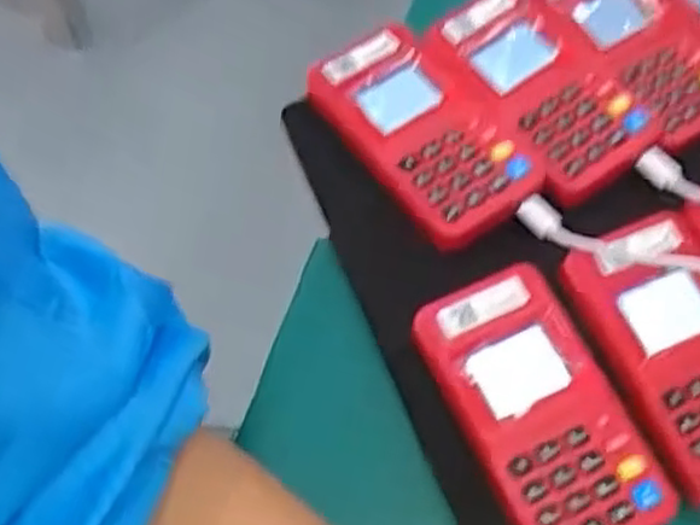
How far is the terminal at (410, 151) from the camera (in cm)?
39.9
